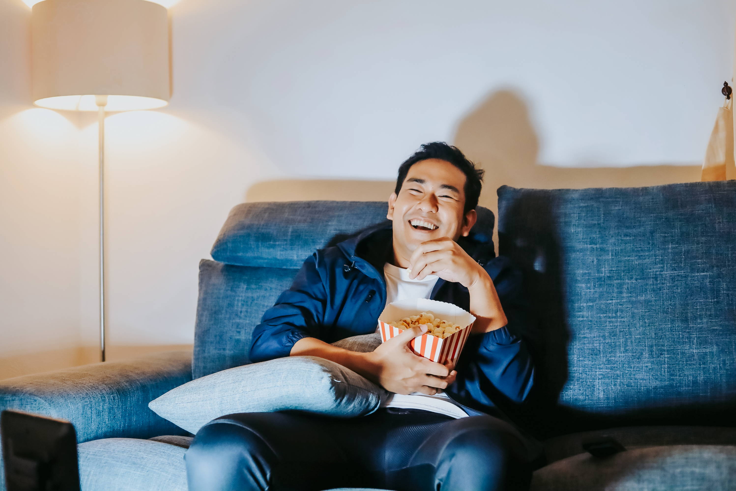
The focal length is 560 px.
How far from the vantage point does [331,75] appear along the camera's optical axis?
6.97ft

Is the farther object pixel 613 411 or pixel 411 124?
pixel 411 124

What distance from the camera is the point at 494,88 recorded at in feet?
6.48

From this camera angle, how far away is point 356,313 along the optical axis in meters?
1.54

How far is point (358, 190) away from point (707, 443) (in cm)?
134

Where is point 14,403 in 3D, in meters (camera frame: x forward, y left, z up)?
(1.34, 0.84, -0.37)

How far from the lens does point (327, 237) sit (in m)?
1.75

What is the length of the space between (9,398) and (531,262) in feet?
4.49

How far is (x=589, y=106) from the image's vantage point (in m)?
1.91

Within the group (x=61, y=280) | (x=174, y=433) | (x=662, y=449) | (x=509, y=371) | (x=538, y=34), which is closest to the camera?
(x=662, y=449)

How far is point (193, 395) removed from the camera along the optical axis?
121 centimetres

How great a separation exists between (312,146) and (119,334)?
115 centimetres

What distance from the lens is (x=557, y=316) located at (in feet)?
4.97

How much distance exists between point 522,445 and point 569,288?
0.63 meters

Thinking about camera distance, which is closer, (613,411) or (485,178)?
(613,411)

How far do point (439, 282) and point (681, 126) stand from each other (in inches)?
41.0

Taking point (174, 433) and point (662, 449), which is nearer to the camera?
point (662, 449)

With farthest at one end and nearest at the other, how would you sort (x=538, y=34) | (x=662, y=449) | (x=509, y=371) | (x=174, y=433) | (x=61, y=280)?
1. (x=61, y=280)
2. (x=538, y=34)
3. (x=174, y=433)
4. (x=509, y=371)
5. (x=662, y=449)

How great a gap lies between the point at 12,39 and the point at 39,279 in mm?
911

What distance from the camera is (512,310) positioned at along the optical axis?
1.46m

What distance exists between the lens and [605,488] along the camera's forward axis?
3.39 ft

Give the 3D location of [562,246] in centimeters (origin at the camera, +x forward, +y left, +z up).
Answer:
(155, -54, 0)

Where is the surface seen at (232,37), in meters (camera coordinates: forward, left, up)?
(2.21, 0.53, 0.81)
